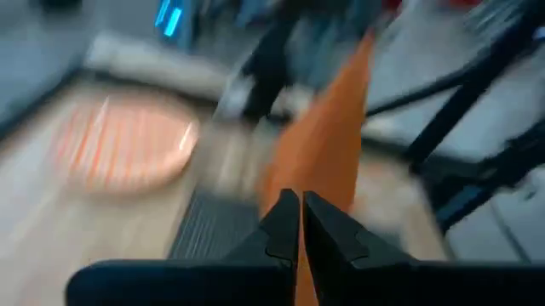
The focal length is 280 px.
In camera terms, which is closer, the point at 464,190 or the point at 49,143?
the point at 49,143

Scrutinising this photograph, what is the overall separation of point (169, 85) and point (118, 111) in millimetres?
143

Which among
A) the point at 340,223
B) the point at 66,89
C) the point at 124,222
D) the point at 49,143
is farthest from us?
the point at 66,89

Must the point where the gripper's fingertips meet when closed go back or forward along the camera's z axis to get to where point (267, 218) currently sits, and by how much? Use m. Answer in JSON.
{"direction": "back", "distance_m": 0.030}

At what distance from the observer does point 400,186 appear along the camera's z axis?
2.059 feet

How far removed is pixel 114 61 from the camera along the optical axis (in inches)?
28.35

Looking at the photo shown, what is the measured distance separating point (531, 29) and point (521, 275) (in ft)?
1.764

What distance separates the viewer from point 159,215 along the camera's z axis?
0.425 meters

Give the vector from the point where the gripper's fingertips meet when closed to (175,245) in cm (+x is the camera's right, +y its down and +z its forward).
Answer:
(-15.2, 11.0, 28.4)

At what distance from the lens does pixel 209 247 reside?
40.3 centimetres

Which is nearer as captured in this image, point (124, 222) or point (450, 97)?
point (124, 222)

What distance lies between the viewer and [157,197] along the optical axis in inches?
17.72

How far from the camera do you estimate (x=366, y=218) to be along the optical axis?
0.522 m

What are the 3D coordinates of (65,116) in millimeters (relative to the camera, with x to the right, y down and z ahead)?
(-416, -77, 541)

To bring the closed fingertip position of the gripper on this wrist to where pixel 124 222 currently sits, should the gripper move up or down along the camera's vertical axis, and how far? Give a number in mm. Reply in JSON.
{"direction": "down", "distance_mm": 79}

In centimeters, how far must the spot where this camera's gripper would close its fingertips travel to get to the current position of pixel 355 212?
45.3

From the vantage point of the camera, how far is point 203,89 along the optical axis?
0.686 metres

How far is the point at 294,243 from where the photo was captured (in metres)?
0.065

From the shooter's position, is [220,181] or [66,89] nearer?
[220,181]

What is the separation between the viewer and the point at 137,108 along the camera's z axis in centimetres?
61.2

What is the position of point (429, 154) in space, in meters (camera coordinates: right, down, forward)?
(0.326, -0.003, 0.577)

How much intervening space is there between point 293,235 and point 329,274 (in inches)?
0.62

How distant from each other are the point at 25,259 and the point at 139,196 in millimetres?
152

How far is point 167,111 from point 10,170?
0.947 ft

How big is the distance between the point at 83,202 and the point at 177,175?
14.5 cm

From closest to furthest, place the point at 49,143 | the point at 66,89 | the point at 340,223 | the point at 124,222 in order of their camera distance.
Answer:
the point at 340,223
the point at 124,222
the point at 49,143
the point at 66,89

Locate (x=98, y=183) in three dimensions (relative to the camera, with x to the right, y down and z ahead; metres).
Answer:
(-0.286, 0.045, 0.443)
